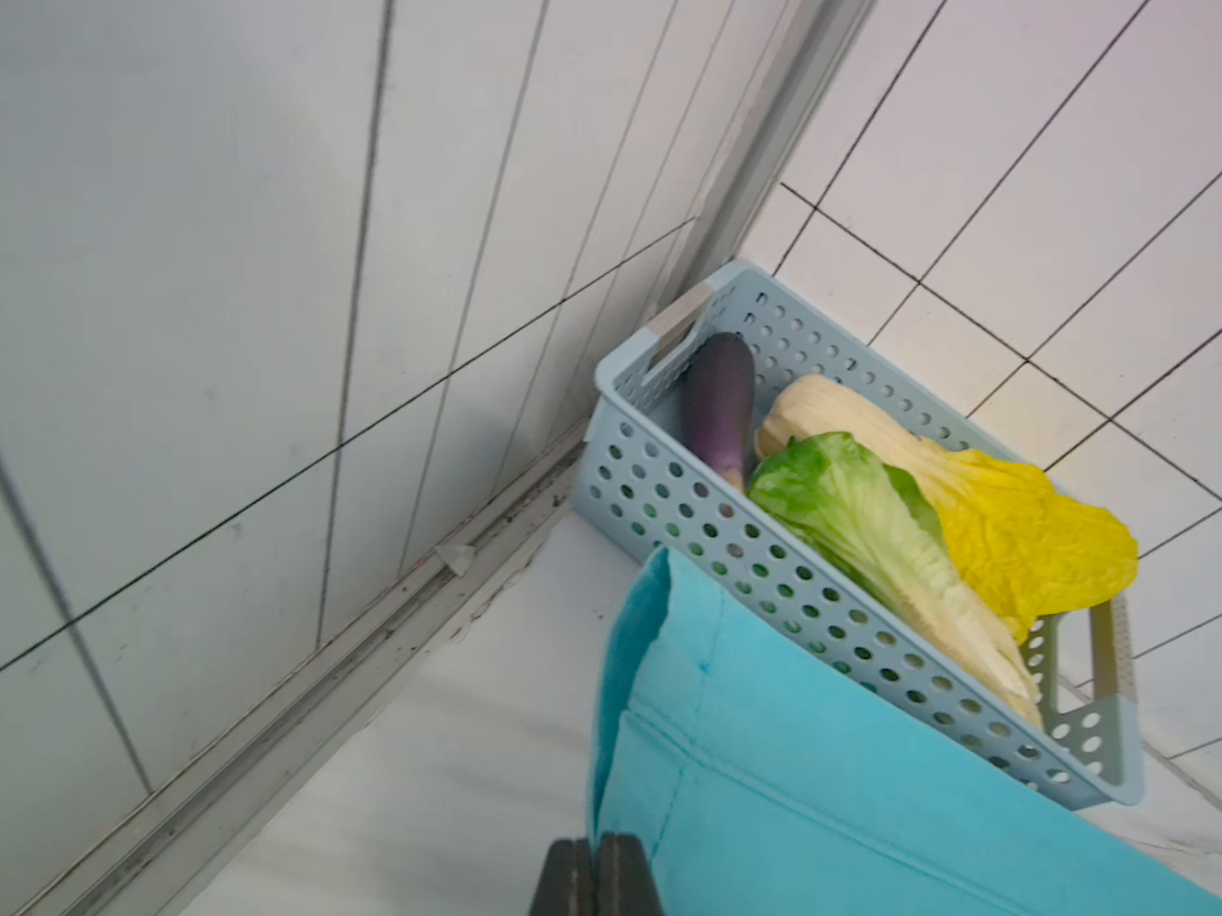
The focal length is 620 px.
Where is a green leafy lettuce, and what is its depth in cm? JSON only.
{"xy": [855, 521], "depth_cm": 29.6}
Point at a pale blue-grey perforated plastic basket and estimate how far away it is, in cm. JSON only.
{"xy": [723, 551], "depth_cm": 30.1}
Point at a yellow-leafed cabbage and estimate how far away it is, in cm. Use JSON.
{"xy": [1027, 531], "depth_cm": 33.0}
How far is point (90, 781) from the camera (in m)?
0.20
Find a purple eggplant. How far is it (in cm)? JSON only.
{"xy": [717, 408], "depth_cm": 37.5}
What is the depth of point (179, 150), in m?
0.10
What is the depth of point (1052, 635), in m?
0.36
